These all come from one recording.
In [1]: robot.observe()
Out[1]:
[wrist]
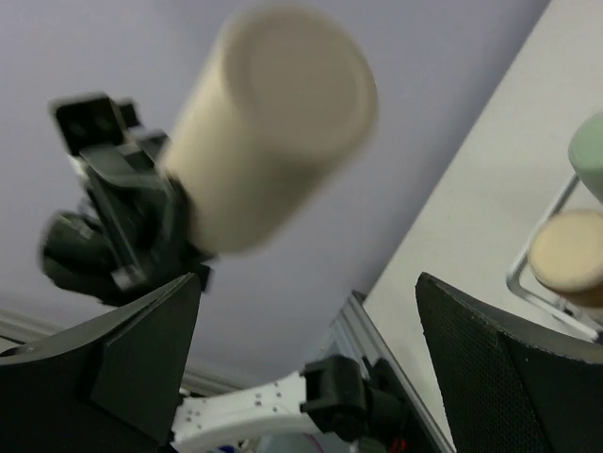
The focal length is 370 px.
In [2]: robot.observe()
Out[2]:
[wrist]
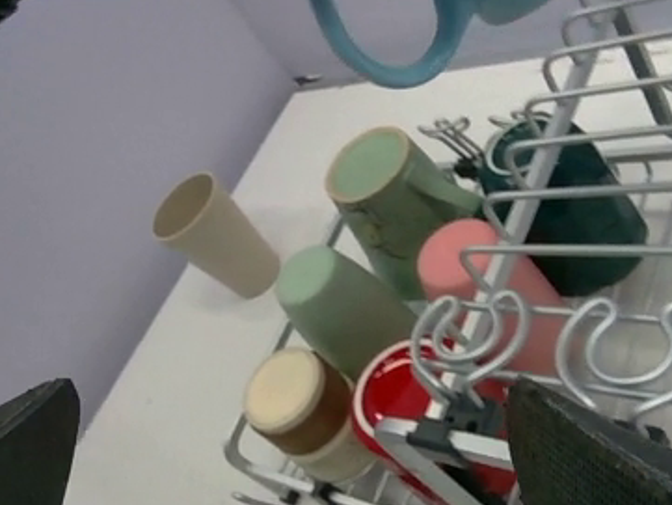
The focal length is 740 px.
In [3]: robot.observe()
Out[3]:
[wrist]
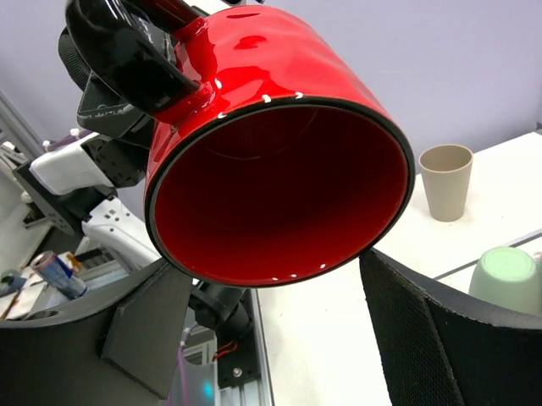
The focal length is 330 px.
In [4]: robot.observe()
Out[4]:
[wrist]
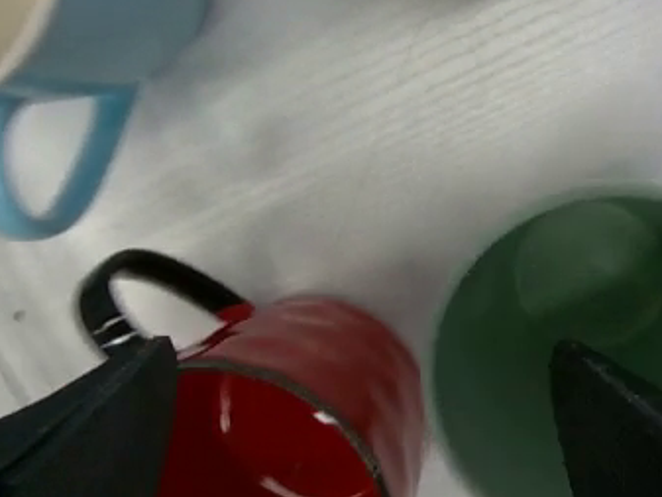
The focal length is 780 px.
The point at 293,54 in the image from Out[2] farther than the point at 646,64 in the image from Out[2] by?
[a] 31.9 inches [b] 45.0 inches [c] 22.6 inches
[c] 22.6 inches
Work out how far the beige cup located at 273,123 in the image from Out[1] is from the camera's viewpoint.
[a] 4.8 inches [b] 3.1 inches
[a] 4.8 inches
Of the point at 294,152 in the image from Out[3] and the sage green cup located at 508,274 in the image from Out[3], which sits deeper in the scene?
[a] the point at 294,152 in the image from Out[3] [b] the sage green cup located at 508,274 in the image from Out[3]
[b] the sage green cup located at 508,274 in the image from Out[3]
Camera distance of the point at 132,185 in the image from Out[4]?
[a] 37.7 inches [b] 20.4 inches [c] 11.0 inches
[c] 11.0 inches
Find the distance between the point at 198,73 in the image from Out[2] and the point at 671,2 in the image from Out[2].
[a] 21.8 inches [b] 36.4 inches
[a] 21.8 inches
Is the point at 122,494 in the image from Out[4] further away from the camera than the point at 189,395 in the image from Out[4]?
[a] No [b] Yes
[a] No
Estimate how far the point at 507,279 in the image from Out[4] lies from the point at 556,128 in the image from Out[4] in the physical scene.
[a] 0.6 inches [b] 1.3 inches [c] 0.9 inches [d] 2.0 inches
[d] 2.0 inches
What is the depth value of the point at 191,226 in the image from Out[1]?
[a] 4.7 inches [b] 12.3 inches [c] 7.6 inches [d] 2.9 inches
[c] 7.6 inches
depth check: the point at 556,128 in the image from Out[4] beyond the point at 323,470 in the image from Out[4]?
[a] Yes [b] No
[b] No
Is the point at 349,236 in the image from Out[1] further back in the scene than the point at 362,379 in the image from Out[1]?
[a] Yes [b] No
[a] Yes
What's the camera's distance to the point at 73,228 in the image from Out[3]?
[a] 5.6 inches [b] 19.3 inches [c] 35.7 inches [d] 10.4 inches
[b] 19.3 inches
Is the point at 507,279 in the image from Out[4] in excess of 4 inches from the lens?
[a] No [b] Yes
[b] Yes
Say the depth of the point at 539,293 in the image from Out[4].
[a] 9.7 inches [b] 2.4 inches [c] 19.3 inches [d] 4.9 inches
[a] 9.7 inches
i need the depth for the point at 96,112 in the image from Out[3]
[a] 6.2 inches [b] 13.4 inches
[a] 6.2 inches
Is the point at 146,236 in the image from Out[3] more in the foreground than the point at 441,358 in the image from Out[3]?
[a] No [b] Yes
[a] No
